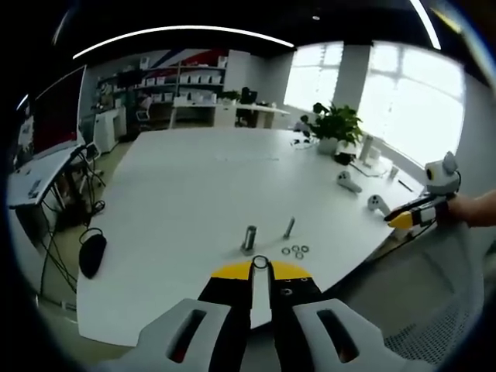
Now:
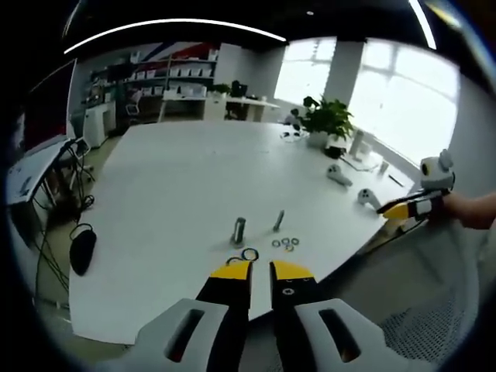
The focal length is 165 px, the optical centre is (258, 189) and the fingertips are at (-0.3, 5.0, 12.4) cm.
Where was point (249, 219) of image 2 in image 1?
[259, 227]
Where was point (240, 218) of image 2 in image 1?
[251, 226]
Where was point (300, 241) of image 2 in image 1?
[309, 248]
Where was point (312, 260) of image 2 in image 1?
[320, 268]
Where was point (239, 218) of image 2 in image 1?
[251, 227]
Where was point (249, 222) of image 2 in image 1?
[260, 230]
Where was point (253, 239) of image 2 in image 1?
[263, 247]
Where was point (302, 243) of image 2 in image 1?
[312, 251]
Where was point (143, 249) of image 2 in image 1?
[152, 255]
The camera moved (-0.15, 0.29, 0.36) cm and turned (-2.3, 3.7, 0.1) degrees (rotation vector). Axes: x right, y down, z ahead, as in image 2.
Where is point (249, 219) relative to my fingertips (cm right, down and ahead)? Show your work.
Match in image 1: (259, 227)
Lens distortion: small
With the camera's turn undone = (259, 227) rotated by (2.3, -3.7, -0.1) degrees = (248, 220)
Shift in x = 248 - 249 = -1 px, too small to triangulate
Depth ≈ 38.8 cm
Right of the camera ≈ -2.4 cm
Down from the camera ≈ 7.3 cm
From the fingertips = (right, down, depth) - fingertips = (-2.4, 7.3, 38.8) - (-0.3, 5.0, 12.4) = (-2.1, 2.3, 26.4) cm
Would the fingertips close on that exact spot? no
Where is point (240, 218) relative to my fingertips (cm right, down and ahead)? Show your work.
Match in image 1: (251, 226)
Lens distortion: small
With the camera's turn undone = (251, 226) rotated by (2.3, -3.7, -0.1) degrees = (240, 219)
Shift in y = 219 - 218 = 1 px, too small to triangulate
Depth ≈ 29.3 cm
Right of the camera ≈ -3.3 cm
Down from the camera ≈ 5.3 cm
From the fingertips = (right, down, depth) - fingertips = (-3.3, 5.3, 29.3) - (-0.3, 5.0, 12.4) = (-3.0, 0.3, 16.9) cm
Would the fingertips close on that exact spot? no
